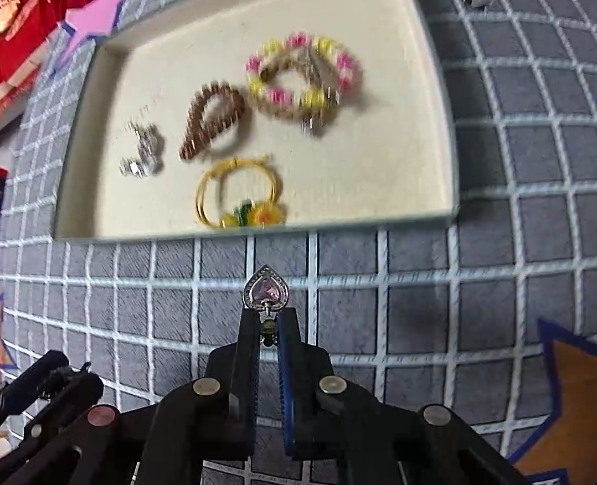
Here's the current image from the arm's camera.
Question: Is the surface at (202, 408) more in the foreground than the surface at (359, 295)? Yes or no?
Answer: yes

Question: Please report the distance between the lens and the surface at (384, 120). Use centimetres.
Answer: roughly 19.1 cm

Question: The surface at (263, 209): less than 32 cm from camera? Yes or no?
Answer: yes

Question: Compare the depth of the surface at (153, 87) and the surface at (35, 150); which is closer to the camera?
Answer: the surface at (153, 87)

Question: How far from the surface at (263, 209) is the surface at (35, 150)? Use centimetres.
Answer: roughly 35.6 cm

